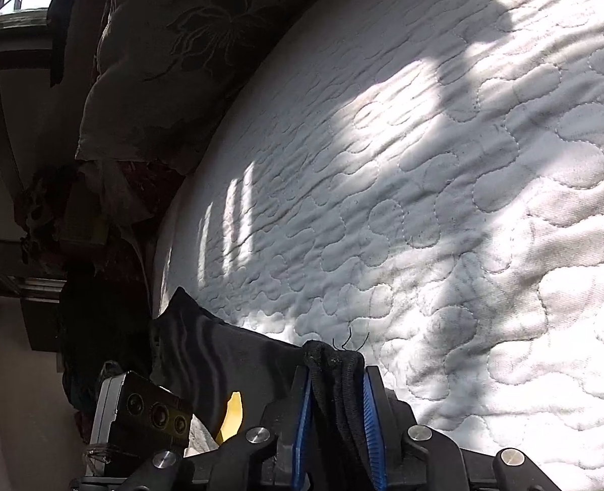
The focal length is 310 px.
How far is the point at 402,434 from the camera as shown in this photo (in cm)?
7.0

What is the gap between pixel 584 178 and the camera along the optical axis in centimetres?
6.4

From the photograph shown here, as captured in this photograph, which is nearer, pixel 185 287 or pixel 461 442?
pixel 461 442

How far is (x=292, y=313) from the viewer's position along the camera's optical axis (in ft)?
0.629

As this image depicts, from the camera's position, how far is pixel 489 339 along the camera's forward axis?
87mm

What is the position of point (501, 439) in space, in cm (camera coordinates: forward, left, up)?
(7.4, -6.8, -6.5)

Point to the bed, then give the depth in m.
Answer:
[503, 210], 0.089 m

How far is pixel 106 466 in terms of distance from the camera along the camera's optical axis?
0.133m

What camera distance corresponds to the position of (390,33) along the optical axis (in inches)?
6.01

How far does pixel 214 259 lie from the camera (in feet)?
1.067

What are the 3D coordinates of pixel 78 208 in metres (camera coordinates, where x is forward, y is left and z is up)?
(0.992, 0.884, 0.184)

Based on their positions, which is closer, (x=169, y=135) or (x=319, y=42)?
(x=319, y=42)

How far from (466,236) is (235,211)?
9.01 inches

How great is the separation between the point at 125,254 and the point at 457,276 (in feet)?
4.044

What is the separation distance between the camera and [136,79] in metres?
0.353

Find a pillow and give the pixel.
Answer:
[166,49]

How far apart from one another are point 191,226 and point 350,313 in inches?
14.69

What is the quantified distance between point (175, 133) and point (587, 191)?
561mm
